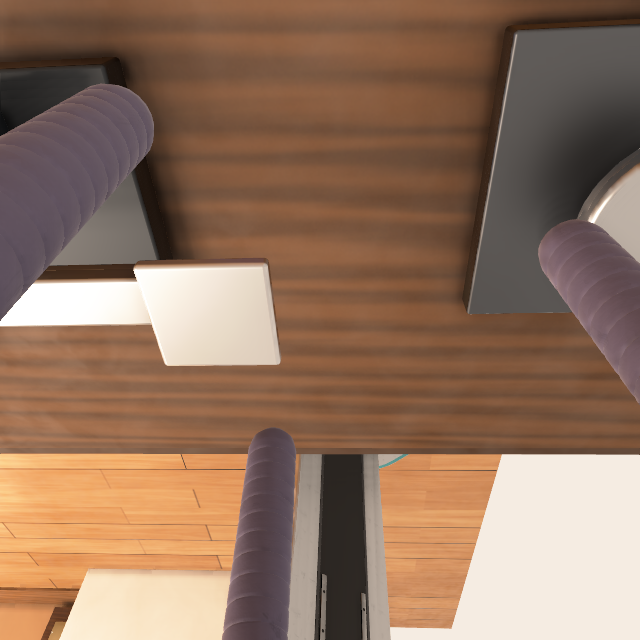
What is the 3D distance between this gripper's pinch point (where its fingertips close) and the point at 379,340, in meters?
0.217

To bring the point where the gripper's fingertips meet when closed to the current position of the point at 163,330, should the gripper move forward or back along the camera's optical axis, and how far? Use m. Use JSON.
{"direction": "forward", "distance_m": 0.052}

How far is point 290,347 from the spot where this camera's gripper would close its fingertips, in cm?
22.3

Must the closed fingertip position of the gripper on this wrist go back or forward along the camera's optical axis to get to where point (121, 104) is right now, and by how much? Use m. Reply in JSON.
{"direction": "back", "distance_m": 0.045}

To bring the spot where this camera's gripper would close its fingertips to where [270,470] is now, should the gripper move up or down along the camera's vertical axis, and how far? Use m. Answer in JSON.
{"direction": "down", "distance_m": 0.058}

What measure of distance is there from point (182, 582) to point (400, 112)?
98.49 inches

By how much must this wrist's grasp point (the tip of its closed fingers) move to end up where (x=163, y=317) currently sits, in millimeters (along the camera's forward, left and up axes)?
(48, 62, -8)

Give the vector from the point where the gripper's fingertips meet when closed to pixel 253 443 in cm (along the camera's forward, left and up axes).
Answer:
(2.7, 2.4, -5.2)

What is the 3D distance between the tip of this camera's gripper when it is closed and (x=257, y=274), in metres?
0.042

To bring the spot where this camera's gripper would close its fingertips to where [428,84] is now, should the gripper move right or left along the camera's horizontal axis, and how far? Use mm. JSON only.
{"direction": "right", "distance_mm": 54}

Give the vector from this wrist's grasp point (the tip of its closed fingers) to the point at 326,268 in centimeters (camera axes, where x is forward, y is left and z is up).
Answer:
(17.6, -0.3, 2.4)

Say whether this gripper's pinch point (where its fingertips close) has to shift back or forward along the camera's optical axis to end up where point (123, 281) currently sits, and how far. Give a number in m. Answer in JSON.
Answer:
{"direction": "forward", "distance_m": 0.053}

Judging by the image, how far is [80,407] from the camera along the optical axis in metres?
0.410

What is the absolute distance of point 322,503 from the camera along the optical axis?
94.9 centimetres

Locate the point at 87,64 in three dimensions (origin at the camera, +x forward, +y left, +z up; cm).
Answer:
(22.9, 11.0, 12.1)

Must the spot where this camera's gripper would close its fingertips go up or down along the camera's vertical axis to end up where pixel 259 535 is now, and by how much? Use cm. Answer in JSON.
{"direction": "down", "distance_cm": 7.1}

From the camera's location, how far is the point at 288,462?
0.530 feet

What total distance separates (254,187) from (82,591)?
2604 mm

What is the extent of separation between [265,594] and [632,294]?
0.112m

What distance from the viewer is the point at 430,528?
1.995 metres
